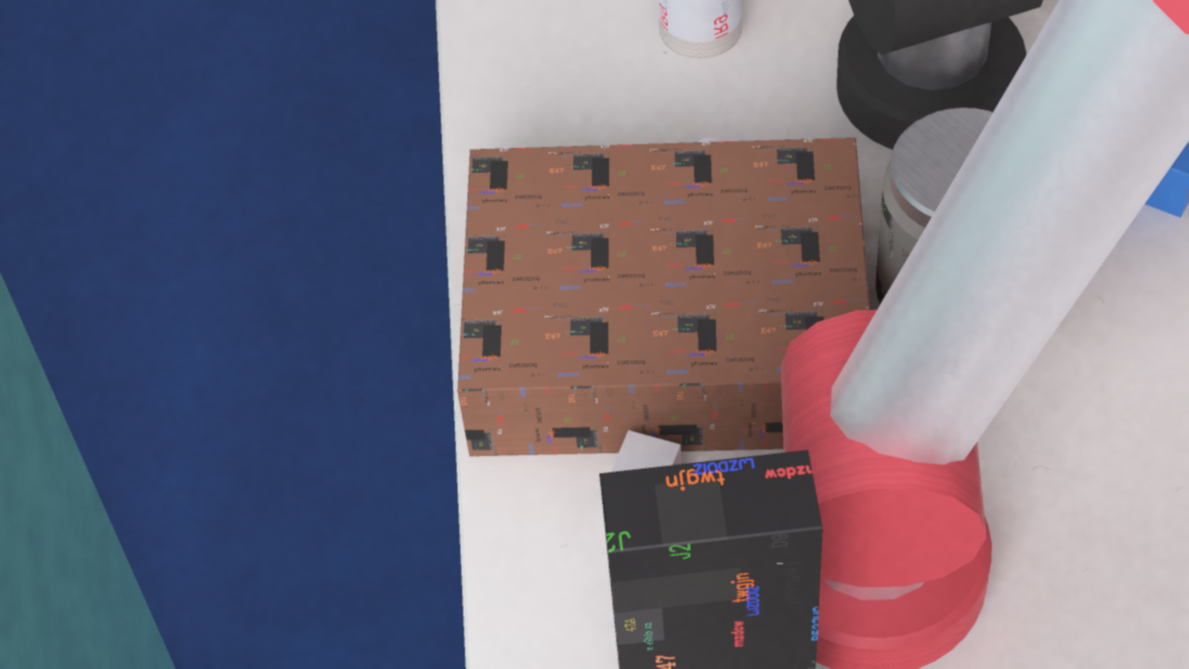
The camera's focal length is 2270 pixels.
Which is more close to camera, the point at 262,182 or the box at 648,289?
The box at 648,289

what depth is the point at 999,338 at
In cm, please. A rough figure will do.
91 cm

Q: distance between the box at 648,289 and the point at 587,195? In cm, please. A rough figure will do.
7 cm

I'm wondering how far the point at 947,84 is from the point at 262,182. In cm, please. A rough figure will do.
139 cm

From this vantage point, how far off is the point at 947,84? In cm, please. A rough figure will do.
127 cm

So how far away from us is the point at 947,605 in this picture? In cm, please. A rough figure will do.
108 cm

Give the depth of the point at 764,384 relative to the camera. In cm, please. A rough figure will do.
113 cm

